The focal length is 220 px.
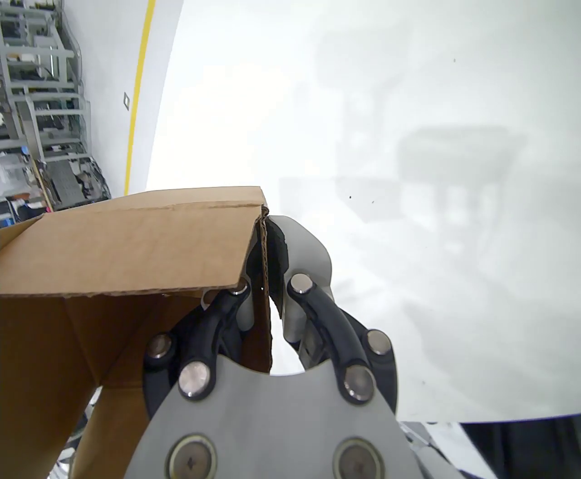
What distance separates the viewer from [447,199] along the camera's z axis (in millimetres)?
157

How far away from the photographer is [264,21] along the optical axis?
20.1cm

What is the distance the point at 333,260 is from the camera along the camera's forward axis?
24.7cm

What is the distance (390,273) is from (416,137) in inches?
4.74

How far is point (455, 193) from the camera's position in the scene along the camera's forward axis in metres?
0.152

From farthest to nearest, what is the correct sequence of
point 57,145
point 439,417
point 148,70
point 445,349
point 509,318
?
1. point 57,145
2. point 148,70
3. point 439,417
4. point 445,349
5. point 509,318

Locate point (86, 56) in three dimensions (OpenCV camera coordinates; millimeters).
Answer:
(-2230, -2061, 2274)

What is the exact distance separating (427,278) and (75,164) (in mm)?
4352

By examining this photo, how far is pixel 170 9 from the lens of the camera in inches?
46.87

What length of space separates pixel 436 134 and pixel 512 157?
48 mm

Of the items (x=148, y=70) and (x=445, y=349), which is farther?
(x=148, y=70)

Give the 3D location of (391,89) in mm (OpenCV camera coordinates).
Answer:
(83, -109, 156)

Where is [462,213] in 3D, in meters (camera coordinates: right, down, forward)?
(0.134, -0.015, 0.153)

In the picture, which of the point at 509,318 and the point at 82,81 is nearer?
the point at 509,318

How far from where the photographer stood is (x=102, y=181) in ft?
10.516

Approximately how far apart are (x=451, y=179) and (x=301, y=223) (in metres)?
0.151

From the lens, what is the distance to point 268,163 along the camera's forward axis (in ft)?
0.861

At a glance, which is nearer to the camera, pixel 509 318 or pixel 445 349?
pixel 509 318

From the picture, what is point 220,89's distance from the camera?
27.0 cm

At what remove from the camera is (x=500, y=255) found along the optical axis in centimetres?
14.5

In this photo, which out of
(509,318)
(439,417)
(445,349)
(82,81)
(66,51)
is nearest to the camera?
(509,318)

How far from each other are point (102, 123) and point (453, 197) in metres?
3.630

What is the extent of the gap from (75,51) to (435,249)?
13.612 feet
